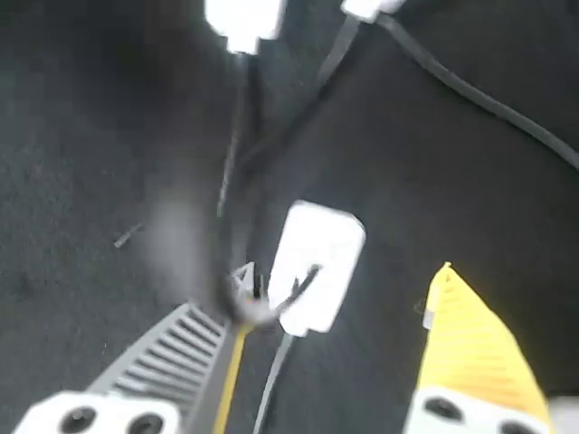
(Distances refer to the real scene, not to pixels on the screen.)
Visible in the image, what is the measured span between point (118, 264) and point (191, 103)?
83mm

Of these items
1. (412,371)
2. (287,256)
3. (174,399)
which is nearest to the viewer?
(174,399)

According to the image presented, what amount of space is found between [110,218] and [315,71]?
114 millimetres

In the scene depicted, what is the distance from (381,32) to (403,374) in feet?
0.489

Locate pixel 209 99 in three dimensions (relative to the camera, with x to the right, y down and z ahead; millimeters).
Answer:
(-30, -49, 179)

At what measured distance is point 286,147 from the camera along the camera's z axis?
0.584 ft

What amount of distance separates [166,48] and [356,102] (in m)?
0.085

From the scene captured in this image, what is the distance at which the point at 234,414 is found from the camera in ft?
0.664

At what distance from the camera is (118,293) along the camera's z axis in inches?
7.85

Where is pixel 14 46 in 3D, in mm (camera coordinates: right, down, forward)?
(-120, -75, 186)

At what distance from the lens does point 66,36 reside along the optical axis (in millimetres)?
182

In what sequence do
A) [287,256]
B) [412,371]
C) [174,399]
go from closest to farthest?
[174,399]
[287,256]
[412,371]

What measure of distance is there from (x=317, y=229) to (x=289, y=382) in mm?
81

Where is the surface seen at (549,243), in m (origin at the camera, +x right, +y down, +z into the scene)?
(0.112, 0.013, 0.172)

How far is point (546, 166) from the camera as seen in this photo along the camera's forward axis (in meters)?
0.167

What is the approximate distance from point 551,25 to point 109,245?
8.22 inches

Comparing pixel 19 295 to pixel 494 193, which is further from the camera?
pixel 19 295

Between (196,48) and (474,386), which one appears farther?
(196,48)

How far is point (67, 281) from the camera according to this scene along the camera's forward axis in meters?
0.202

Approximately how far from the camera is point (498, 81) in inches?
6.47

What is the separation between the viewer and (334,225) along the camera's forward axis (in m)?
0.164

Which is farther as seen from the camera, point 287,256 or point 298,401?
point 298,401

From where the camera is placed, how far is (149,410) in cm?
7.2
